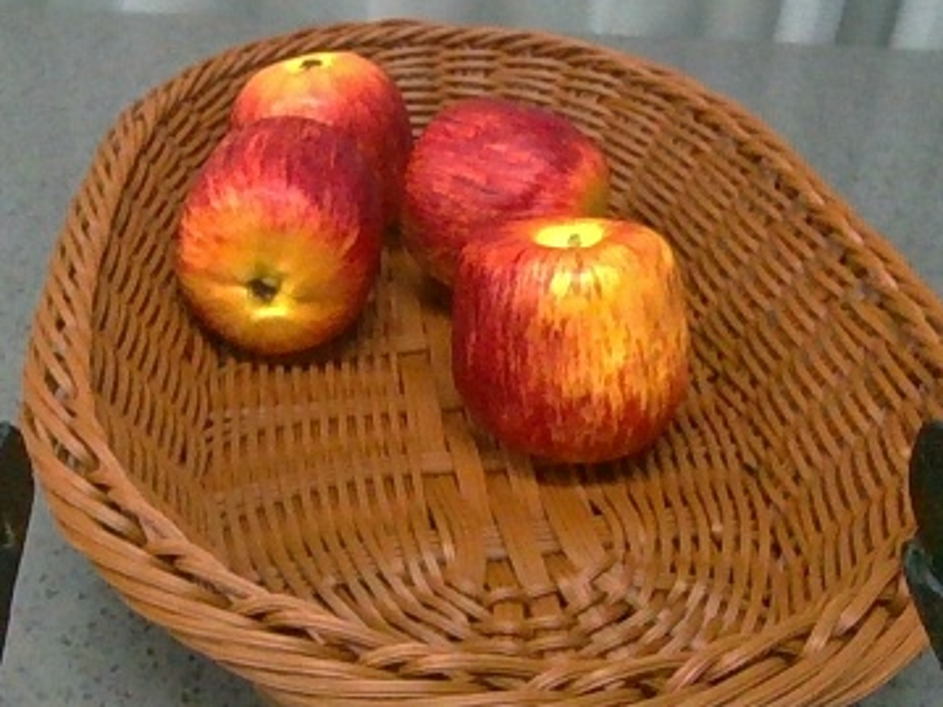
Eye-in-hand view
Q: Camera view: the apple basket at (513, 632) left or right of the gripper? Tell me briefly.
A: It's right for the apple basket at (513, 632).
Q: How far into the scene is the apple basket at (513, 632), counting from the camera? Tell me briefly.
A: The depth is 0.250 m.
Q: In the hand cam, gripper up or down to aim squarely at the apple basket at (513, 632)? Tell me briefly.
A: Looks like down.
